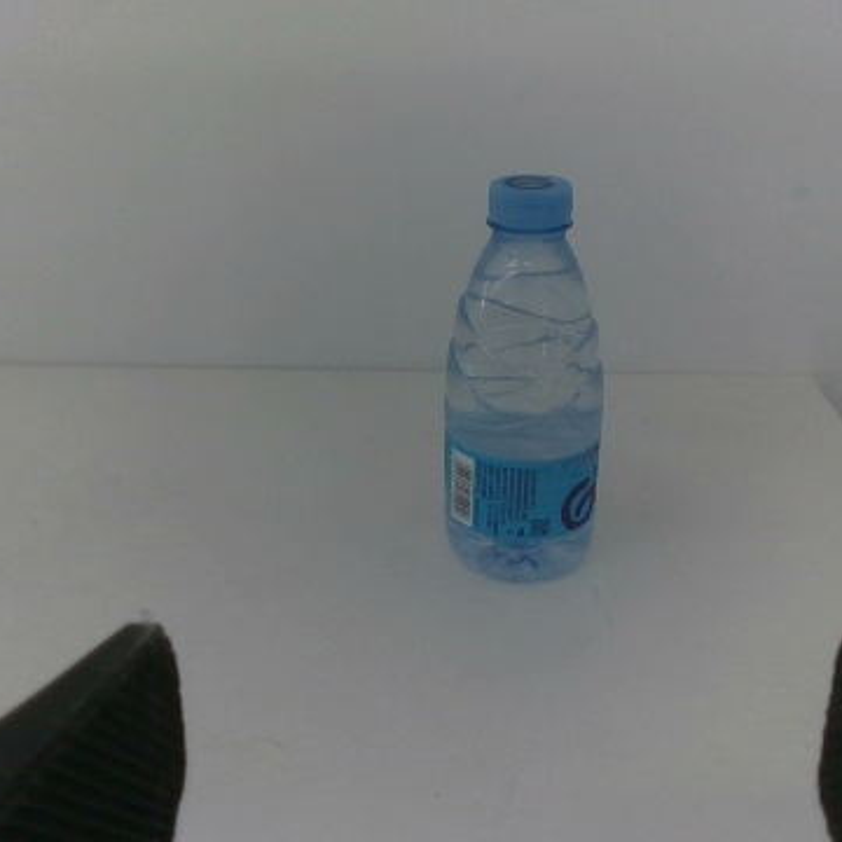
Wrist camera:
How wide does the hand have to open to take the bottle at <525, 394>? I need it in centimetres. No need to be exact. That'd be about 6 centimetres.
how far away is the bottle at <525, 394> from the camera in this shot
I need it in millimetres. It's 410 millimetres away.
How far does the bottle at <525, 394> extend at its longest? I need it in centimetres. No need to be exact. 17 centimetres.
